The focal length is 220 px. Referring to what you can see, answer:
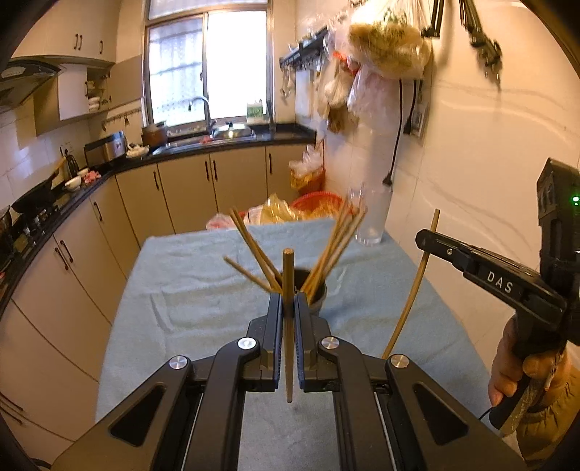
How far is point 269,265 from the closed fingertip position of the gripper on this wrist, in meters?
0.177

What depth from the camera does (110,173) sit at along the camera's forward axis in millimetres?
1099

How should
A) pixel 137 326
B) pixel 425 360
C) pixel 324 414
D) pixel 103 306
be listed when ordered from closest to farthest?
pixel 324 414, pixel 425 360, pixel 137 326, pixel 103 306

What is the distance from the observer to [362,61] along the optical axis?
45.2 centimetres

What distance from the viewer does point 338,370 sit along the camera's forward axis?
63 millimetres

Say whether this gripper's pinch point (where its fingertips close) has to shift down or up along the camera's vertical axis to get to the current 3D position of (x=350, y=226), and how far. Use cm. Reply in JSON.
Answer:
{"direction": "up", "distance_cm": 5.5}

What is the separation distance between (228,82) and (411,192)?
1.764m

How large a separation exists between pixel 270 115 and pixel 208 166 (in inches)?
29.81

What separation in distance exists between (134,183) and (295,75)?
1.455 m

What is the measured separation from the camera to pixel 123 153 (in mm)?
1181

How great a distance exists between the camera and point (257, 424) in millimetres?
229

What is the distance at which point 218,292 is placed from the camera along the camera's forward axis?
428 mm

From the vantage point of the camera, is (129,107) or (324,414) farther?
(129,107)

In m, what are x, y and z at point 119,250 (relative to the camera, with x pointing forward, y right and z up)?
(1.194, -1.150, -0.063)

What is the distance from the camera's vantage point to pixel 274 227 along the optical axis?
0.622 metres

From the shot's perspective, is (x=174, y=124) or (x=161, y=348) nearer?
(x=161, y=348)

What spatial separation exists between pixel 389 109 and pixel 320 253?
52.2cm

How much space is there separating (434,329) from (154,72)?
7.963ft

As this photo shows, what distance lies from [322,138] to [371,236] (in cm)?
93.5

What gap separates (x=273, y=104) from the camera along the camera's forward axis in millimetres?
1623

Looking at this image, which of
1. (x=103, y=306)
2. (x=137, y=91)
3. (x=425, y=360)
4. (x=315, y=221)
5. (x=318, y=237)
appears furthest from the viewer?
(x=137, y=91)

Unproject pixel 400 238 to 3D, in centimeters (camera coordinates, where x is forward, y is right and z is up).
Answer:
(72.3, 39.9, 0.9)

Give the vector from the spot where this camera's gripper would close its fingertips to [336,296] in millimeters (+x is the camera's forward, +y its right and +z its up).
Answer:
(296, 95, -74)

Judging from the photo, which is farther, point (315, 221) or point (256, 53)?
point (256, 53)

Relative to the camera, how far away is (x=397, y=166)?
669 millimetres

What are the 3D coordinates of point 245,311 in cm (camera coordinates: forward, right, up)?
(39.4, -7.9, -12.9)

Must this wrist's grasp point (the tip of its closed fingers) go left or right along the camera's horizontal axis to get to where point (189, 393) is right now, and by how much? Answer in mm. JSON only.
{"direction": "left", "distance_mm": 31}
